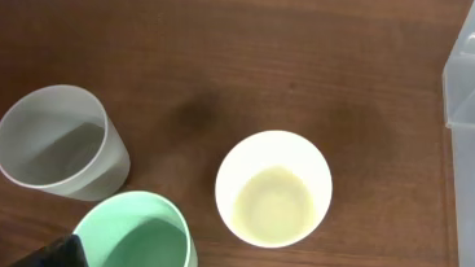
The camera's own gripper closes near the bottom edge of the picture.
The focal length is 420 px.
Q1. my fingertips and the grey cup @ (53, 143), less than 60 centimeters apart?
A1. yes

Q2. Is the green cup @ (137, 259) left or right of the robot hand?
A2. left

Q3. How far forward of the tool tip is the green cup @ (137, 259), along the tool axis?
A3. 17.3 centimeters

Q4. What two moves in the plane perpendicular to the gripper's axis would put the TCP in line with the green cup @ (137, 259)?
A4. 12.2 centimeters left / 18.1 centimeters down

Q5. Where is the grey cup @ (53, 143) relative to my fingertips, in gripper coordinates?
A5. 19.8 centimeters left / 10.6 centimeters down / 22.6 centimeters forward

